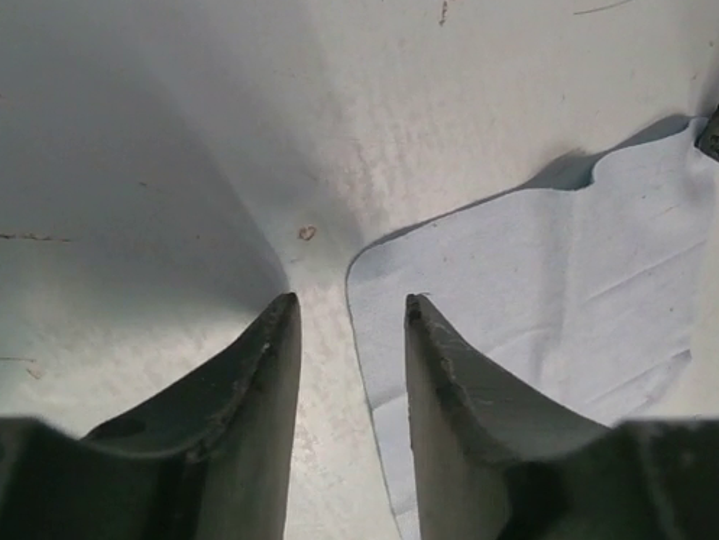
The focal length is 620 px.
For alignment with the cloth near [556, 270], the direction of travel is right.
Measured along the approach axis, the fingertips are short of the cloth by 3.0 cm.
